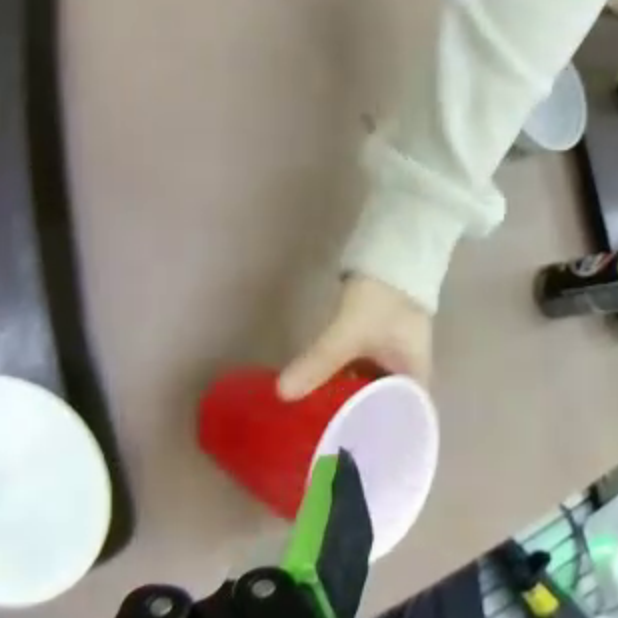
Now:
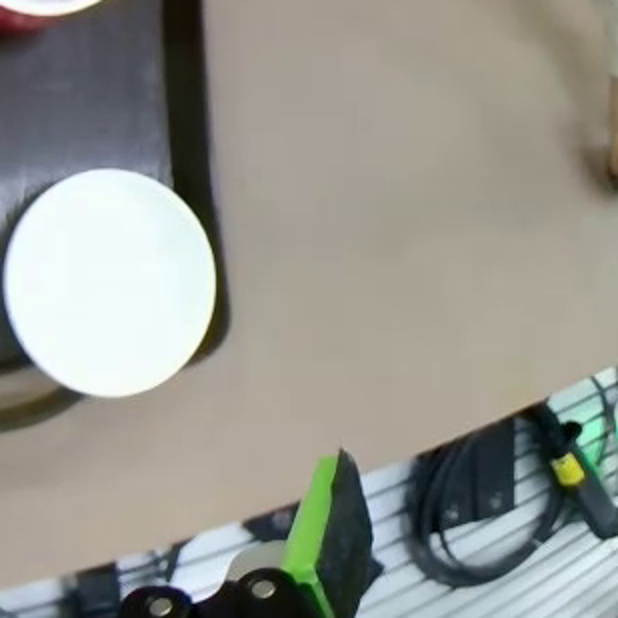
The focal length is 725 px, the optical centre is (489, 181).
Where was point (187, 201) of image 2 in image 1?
[69, 398]
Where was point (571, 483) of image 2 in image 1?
[546, 612]
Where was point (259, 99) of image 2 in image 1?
[143, 276]
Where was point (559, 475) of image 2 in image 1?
[532, 605]
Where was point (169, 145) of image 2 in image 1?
[52, 332]
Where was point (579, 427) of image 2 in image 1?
[547, 554]
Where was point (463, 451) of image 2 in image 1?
[425, 599]
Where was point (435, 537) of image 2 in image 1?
out of view
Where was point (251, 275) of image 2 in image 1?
[156, 463]
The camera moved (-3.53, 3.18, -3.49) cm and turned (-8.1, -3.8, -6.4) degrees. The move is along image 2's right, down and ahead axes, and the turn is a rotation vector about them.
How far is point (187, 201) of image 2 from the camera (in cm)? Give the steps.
Same point in image 1: (69, 398)
Lens distortion: too large to triangulate
Depth ≈ 42.2 cm
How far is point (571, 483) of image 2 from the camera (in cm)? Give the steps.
Same point in image 1: (546, 612)
Lens distortion: too large to triangulate
Depth ≈ 92.4 cm
